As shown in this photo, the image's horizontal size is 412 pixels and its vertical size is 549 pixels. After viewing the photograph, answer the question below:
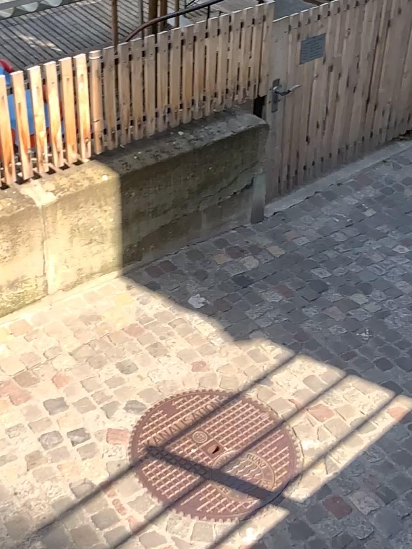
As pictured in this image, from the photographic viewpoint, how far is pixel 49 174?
3.95 meters

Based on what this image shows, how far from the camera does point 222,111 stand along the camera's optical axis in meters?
4.56

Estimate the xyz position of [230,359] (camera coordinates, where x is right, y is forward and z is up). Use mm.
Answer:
(118, 4118, -414)

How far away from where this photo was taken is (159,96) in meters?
4.25

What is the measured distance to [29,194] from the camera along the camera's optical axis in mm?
3881

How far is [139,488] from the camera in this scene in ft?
11.2

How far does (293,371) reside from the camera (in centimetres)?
407

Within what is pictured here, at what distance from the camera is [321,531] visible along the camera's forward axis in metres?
3.32

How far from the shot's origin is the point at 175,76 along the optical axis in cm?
427

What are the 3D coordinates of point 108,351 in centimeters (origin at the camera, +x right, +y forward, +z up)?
(-48, 410, -38)

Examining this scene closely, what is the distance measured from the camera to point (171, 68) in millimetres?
4228

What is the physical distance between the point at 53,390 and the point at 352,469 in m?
1.37

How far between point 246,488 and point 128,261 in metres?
1.59

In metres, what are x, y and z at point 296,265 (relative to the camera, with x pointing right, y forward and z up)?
(0.52, 4.81, 0.06)
